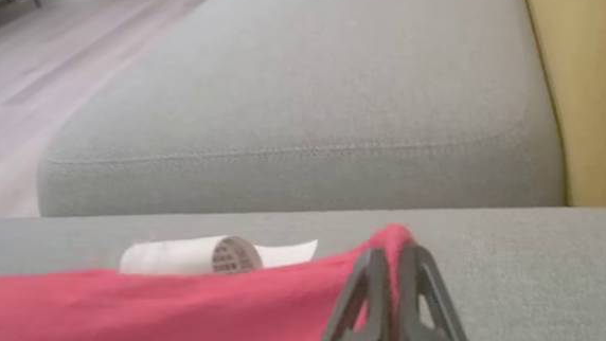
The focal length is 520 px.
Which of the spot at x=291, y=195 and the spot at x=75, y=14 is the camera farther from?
The spot at x=75, y=14

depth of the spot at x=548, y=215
~303 millimeters

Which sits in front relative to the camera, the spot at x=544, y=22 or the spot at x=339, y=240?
The spot at x=339, y=240

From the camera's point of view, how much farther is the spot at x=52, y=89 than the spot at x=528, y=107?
~1408 millimeters

